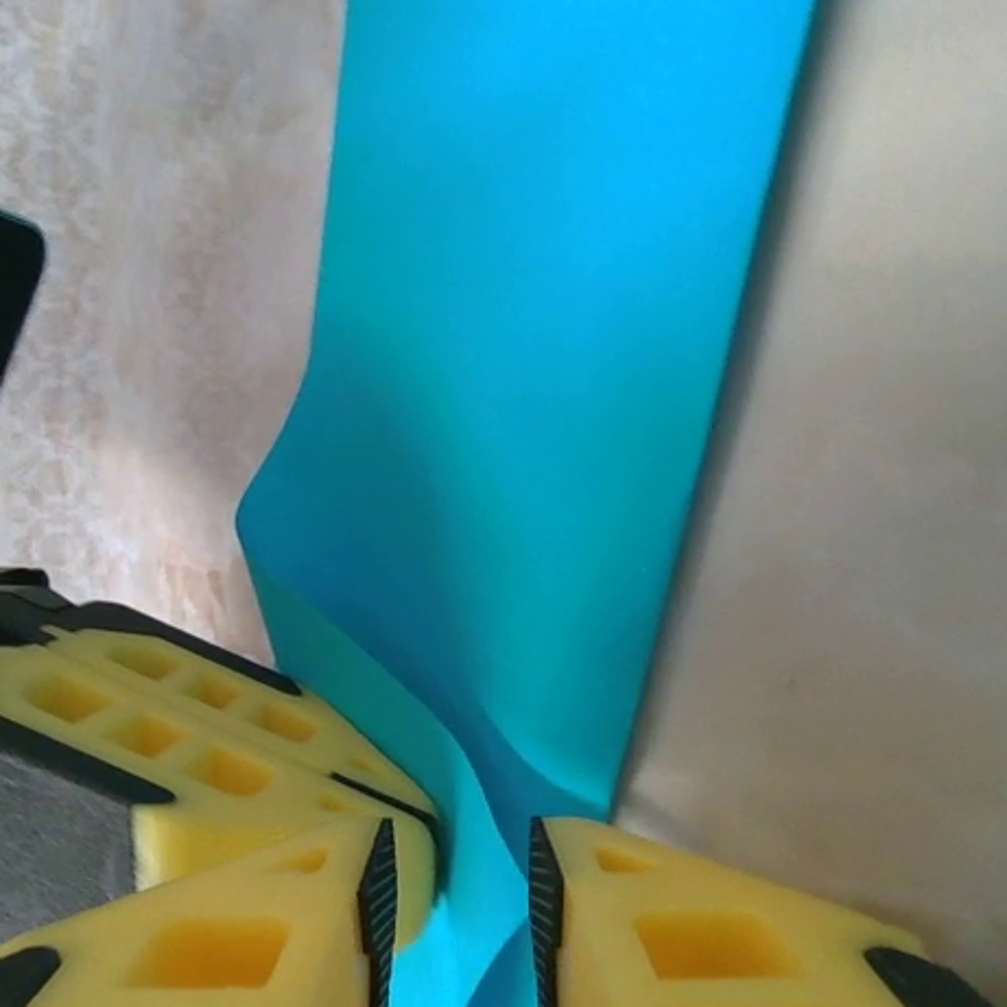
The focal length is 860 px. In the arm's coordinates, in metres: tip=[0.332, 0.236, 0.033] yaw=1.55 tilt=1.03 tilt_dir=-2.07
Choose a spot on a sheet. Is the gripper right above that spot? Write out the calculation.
Sheet: at (569, 328)
Where the gripper would land: (602, 818)
Error right in the image ≈ -0.005 m
Error up in the image ≈ 0.060 m
Image right, in the arm's axes = (cos(yaw), sin(yaw)) = (cos(1.55), sin(1.55)) = (0.021, 1.000)
Image up, in the arm's axes = (-sin(yaw), cos(yaw)) = (-1.000, 0.021)
Move = error right * image right + error up * image up = -0.005 * (0.021, 1.000) + 0.060 * (-1.000, 0.021) = (-0.060, -0.004) m
New position = tip + move = (0.332, 0.236) + (-0.060, -0.004) = (0.272, 0.232) m
Distance to move = sqrt((-0.060)^2 + (-0.004)^2) = 0.060 m
Lined up (within 0.02 m)? 0.060 >= 0.02, so no
